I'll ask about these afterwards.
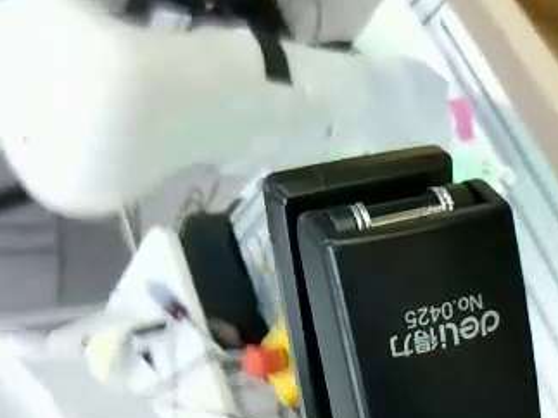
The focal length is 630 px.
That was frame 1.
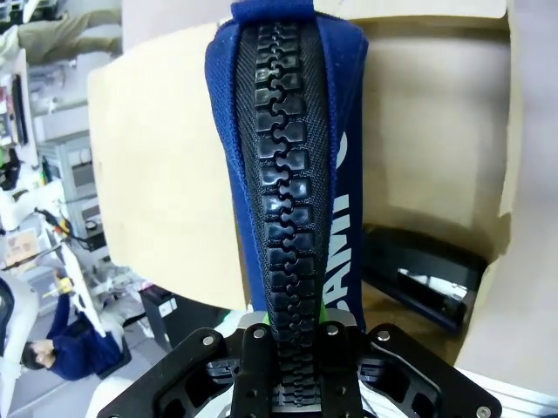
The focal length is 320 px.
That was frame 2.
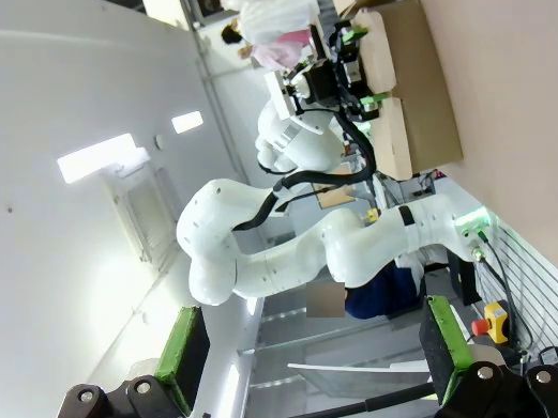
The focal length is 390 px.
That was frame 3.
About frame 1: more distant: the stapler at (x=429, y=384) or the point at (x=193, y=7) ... point at (x=193, y=7)
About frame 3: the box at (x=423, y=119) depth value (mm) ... 503
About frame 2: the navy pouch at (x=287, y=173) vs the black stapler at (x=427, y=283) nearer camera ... navy pouch
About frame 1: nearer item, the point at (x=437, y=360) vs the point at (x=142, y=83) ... point at (x=437, y=360)
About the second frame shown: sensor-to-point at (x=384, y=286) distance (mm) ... 251
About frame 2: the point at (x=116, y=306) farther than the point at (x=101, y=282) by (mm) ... 301
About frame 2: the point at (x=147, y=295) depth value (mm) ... 1778
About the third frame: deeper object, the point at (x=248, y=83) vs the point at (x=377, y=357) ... point at (x=248, y=83)
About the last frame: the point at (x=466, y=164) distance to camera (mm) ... 509
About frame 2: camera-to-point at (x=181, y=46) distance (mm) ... 211
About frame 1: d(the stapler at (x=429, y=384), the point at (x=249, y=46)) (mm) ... 409
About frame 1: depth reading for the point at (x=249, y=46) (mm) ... 470
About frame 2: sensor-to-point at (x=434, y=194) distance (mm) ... 224
